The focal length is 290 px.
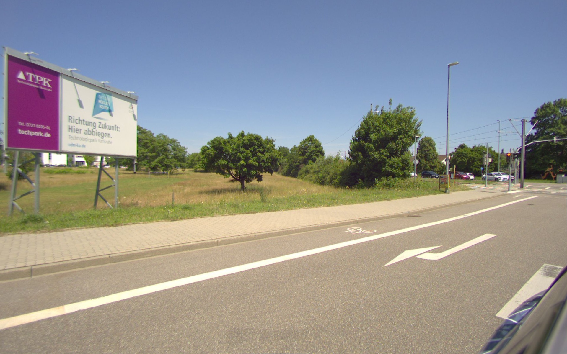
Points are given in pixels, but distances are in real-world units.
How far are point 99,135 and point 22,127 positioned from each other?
4.23 m

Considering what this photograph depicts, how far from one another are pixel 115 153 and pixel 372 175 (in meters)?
30.1

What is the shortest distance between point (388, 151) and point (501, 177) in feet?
92.6

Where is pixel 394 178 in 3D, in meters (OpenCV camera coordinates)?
(13.28, 0.54, 33.84)

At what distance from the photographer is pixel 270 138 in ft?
110

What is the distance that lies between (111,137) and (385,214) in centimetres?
1605

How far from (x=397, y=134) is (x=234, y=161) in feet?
64.8

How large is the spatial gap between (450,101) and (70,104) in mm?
22953

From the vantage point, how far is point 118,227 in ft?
22.8

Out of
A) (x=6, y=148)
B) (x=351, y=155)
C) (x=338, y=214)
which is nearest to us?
(x=338, y=214)

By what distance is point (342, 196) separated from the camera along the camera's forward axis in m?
15.0

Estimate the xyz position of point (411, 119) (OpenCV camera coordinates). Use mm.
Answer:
(15528, -6125, 34532)

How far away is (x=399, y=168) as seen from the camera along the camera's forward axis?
3361 cm

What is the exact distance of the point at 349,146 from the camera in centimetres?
4127

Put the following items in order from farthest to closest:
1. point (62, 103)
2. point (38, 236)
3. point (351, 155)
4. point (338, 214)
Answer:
point (351, 155) > point (62, 103) > point (338, 214) > point (38, 236)

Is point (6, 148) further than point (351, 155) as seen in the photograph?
No

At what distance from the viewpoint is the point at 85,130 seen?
51.9 feet

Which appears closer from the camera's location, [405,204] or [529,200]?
[405,204]

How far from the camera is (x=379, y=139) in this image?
36005mm

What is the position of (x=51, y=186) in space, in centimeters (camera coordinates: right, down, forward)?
(-3716, 203, 4768)

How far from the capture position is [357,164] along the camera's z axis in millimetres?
39765

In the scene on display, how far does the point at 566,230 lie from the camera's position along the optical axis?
792 cm

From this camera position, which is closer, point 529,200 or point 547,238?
point 547,238
